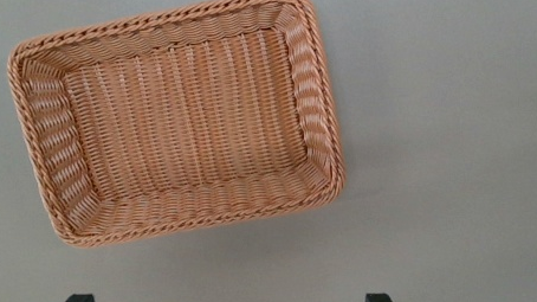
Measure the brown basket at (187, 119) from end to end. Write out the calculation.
Real size ≈ 34.4 cm
Edge pixels: (30, 151), (330, 90)
Apparent size = √((330 − 30)² + (151 − 90)²) = 306 px
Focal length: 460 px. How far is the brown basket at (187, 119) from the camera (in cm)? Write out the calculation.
Depth = focal length × real size / apparent size = 460 × 34.4 / 306 = 51.7 cm
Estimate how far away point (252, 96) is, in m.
0.56
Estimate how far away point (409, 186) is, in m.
0.58
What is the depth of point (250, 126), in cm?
56.7
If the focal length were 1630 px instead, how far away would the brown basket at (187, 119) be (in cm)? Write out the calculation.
Depth = focal length × real size / apparent size = 1630 × 34.4 / 306 = 183.2 cm
